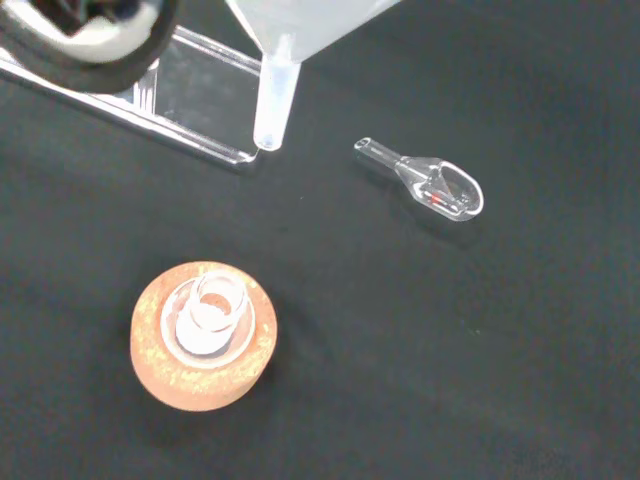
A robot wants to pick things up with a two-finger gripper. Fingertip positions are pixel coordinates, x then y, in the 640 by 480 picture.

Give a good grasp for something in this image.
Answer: [[131, 301], [275, 357]]

